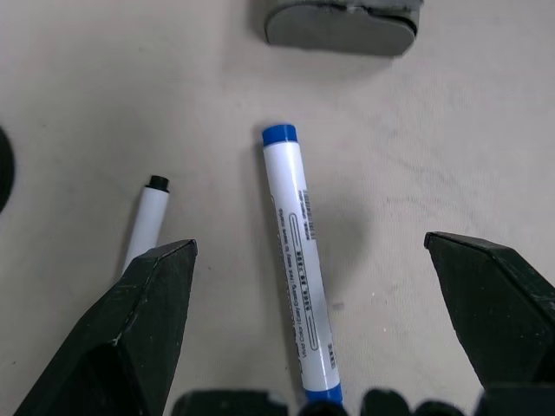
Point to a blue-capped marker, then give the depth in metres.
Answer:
[298, 261], 0.119 metres

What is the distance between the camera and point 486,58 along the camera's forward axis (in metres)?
0.139

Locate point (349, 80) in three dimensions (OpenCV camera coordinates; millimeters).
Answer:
(29, -52, 138)

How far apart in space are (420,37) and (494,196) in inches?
2.80

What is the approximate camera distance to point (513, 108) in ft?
0.449

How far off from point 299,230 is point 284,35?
0.077 metres

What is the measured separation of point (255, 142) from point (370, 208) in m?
0.052

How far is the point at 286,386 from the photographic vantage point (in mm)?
126

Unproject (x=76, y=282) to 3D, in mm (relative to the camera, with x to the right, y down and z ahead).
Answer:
(-77, 28, 129)

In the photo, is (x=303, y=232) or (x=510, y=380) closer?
(x=510, y=380)

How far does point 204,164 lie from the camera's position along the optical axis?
5.25 inches

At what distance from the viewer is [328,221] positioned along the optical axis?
133 mm

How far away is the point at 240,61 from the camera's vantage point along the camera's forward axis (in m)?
0.137

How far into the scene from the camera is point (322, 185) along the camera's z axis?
0.440 ft

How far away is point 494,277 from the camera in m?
0.072

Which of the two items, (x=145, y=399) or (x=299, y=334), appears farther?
(x=299, y=334)

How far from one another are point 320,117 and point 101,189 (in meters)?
0.090
